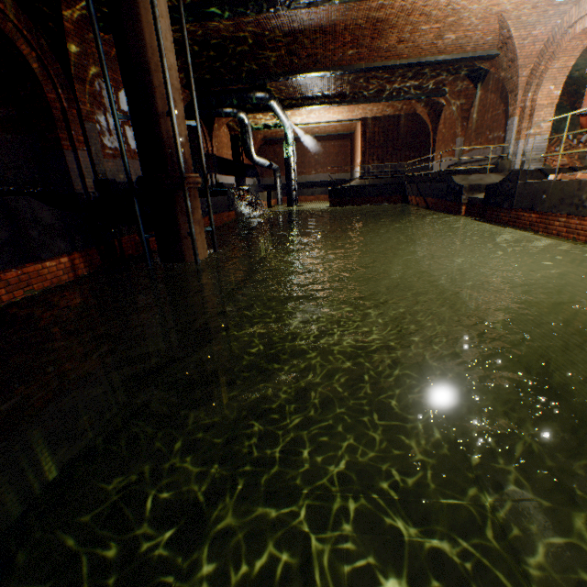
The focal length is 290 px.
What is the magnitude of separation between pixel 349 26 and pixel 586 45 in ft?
24.2

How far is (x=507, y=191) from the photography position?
26.9 feet

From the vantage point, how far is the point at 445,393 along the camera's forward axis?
25.0 ft

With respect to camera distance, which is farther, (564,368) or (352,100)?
(352,100)

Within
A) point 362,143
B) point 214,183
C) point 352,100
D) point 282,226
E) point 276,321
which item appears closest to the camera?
point 276,321

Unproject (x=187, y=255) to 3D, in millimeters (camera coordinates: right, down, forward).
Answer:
(-2219, -797, 6148)

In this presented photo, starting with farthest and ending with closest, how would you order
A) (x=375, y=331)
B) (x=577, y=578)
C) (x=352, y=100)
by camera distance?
1. (x=352, y=100)
2. (x=375, y=331)
3. (x=577, y=578)

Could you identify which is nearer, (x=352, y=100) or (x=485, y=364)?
(x=485, y=364)

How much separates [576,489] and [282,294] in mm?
12247

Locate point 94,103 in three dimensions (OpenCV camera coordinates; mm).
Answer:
(-6006, -5730, 8836)

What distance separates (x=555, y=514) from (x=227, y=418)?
6350mm

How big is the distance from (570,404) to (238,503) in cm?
690

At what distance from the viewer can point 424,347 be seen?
32.1ft

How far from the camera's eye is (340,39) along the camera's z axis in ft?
32.1

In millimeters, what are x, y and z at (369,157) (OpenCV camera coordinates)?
(5414, -9745, 21000)

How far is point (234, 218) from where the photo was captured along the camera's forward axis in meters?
14.8

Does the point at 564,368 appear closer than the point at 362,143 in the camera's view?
Yes

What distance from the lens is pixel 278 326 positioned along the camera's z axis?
12125mm

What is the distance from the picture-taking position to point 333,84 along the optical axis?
14.2 m

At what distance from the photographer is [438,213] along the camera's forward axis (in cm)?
1357

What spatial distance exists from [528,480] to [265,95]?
16114mm

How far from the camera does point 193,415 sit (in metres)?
7.20

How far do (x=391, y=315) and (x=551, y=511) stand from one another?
8.17 meters
